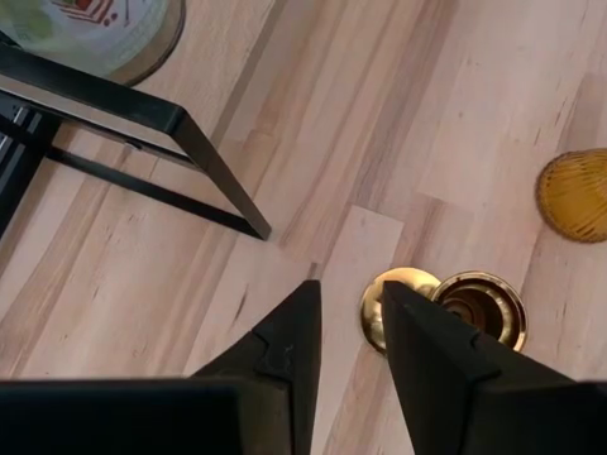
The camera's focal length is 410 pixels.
The side of the gripper that the brass candle stick holder @ [474, 295] is on is the right.
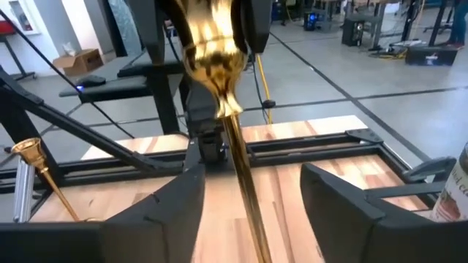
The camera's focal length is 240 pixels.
The side of the gripper that the brass holder @ [26, 148] is on is the left.
